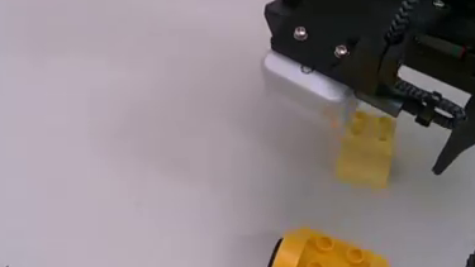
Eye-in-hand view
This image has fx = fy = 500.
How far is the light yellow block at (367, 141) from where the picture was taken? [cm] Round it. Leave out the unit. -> 31
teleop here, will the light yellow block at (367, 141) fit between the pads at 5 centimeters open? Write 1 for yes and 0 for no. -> 1
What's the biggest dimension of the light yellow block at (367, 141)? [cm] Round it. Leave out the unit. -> 5
